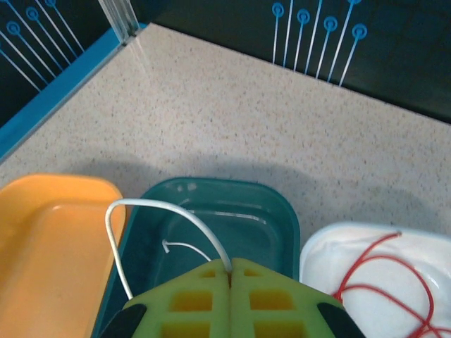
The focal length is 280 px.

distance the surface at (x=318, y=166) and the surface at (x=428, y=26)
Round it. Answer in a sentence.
A straight line from the surface at (x=318, y=166) to the surface at (x=428, y=26) would be 7 in long.
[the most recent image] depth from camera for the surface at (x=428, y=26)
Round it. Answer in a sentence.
Seen from the camera, the surface at (x=428, y=26) lies at a depth of 12 in.
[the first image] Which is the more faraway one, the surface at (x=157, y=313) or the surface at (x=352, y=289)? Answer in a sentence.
As for the surface at (x=157, y=313) and the surface at (x=352, y=289), the farther away is the surface at (x=352, y=289).
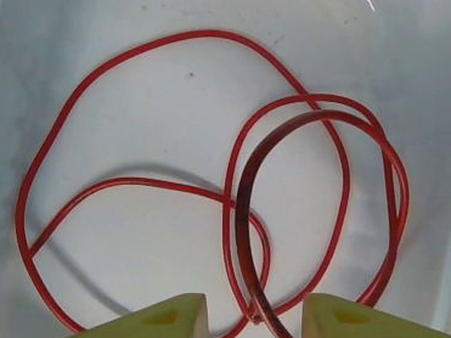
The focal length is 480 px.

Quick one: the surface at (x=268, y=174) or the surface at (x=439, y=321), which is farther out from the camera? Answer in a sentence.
Given the surface at (x=439, y=321) and the surface at (x=268, y=174), the farther one from the lens is the surface at (x=268, y=174).
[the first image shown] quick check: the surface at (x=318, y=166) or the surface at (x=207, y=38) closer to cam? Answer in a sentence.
Of the surface at (x=318, y=166) and the surface at (x=207, y=38), the lower depth value goes to the surface at (x=318, y=166).
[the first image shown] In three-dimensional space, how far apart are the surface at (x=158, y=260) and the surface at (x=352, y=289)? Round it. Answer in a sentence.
In the real scene, the surface at (x=158, y=260) and the surface at (x=352, y=289) are separated by 8 in, point to point.
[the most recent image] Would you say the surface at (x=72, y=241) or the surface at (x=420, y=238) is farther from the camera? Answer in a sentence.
Out of the surface at (x=72, y=241) and the surface at (x=420, y=238), the one further from the camera is the surface at (x=72, y=241).
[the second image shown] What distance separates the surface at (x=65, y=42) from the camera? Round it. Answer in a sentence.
The depth of the surface at (x=65, y=42) is 8 in.
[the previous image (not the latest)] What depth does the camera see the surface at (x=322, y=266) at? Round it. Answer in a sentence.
The surface at (x=322, y=266) appears at a camera distance of 11 in.
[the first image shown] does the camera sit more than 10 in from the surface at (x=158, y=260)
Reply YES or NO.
YES
